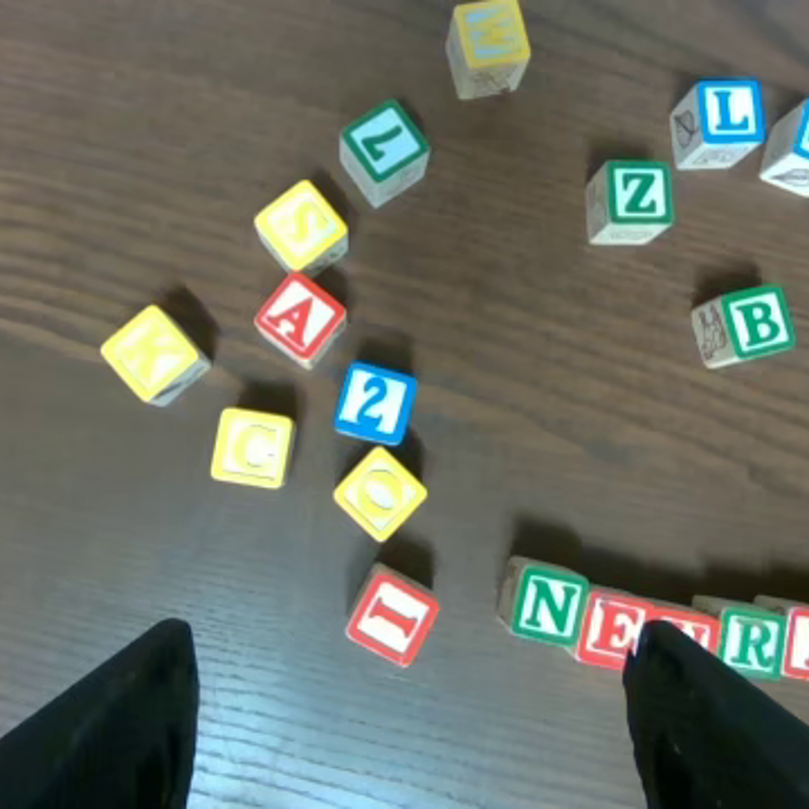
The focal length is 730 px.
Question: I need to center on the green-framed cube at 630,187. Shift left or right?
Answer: right

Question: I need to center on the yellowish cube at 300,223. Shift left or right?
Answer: left

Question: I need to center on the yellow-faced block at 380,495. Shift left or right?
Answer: left

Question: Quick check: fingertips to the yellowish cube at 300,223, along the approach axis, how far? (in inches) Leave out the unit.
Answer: 9.7

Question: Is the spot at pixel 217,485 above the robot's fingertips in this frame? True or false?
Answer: true

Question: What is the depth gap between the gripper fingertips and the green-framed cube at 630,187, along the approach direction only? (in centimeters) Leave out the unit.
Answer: 26.7

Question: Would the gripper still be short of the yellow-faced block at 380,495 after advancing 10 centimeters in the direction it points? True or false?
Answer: true

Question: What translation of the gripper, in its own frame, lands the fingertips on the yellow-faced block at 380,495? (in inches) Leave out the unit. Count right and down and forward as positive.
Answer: (-0.4, 3.8, 7.4)

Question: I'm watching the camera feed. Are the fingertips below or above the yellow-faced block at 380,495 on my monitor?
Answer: below

